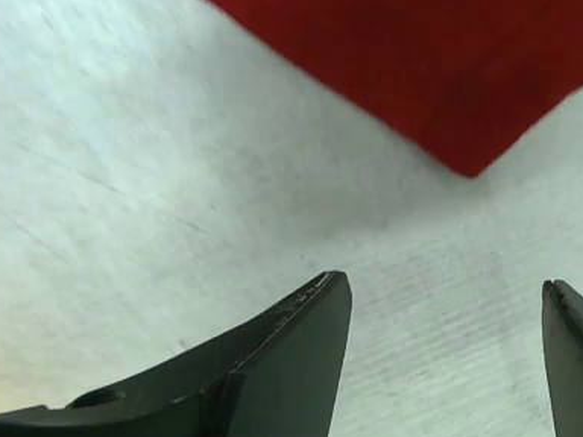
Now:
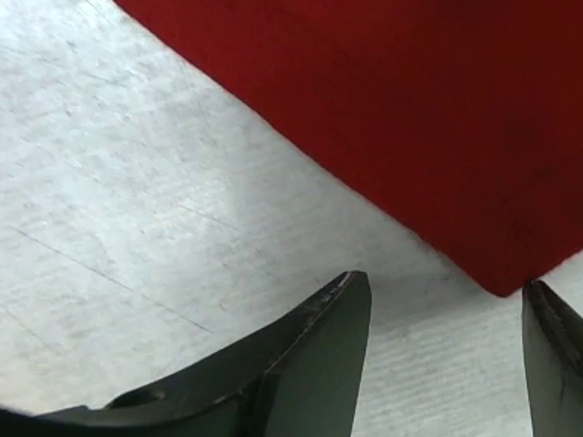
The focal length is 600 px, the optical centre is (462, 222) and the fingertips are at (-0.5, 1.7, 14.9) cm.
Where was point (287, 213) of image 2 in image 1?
[264, 112]
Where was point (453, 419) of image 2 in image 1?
[437, 304]
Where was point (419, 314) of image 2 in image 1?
[396, 204]
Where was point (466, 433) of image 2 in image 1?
[451, 317]
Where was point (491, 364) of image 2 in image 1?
[467, 249]
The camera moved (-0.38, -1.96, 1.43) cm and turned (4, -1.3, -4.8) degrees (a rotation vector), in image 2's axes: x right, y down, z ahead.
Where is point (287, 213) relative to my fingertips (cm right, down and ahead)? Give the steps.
Match in image 1: (264, 112)
Lens distortion: small
Corrected for the turn = (264, 112) rotated by (-4, 1.3, 4.8) degrees = (289, 140)
Disparity in y = 140 - 213 = -73 px
Pixels from centre = 140 - 222 = -82 px
Depth = (focal length · move down - pixels from centre · move ahead) / disparity = (600 · (-1.96) - (-82) · 1.43) / (-73) = (-1176 - (-117.26)) / (-73) = -1058.74 / (-73) = 14.5 cm
Right of the camera = (x - centre x) · depth / focal length = (287 - 462) · 14.5 / 600 = -4.2 cm
Down from the camera = (y - centre y) · depth / focal length = (213 - 222) · 14.5 / 600 = -0.2 cm
From the fingertips = (right, down, depth) - fingertips = (-4.2, -0.2, 14.5) - (-0.5, 1.7, 14.9) = (-3.7, -1.9, -0.4) cm
Would closing now pinch that exact spot? maybe
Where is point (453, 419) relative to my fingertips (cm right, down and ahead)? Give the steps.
Match in image 1: (437, 304)
Lens distortion: small
Corrected for the turn = (437, 304) rotated by (-4, 1.3, 4.8) degrees = (442, 345)
Disparity in y = 345 - 419 = -74 px
Pixels from centre = 345 - 222 = 123 px
Depth = (focal length · move down - pixels from centre · move ahead) / disparity = (600 · (-1.96) - 123 · 1.43) / (-74) = (-1176 - 175.89) / (-74) = -1351.89 / (-74) = 18.3 cm
Right of the camera = (x - centre x) · depth / focal length = (453 - 462) · 18.3 / 600 = -0.3 cm
Down from the camera = (y - centre y) · depth / focal length = (419 - 222) · 18.3 / 600 = 6.0 cm
From the fingertips = (right, down, depth) - fingertips = (-0.3, 6.0, 18.3) - (-0.5, 1.7, 14.9) = (0.2, 4.3, 3.4) cm
Would closing now pinch that exact spot? no
